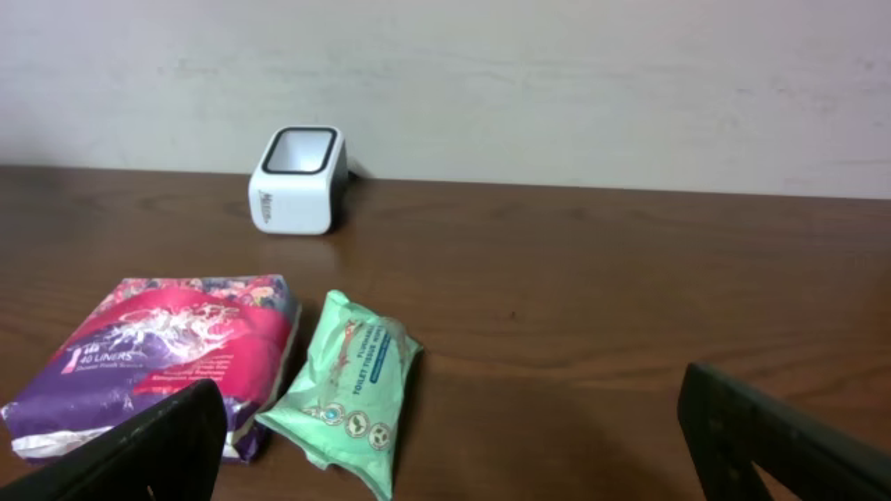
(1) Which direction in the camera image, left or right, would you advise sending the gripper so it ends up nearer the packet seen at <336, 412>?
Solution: left
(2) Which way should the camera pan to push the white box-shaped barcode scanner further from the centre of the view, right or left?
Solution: right
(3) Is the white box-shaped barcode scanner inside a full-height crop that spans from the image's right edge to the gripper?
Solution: no
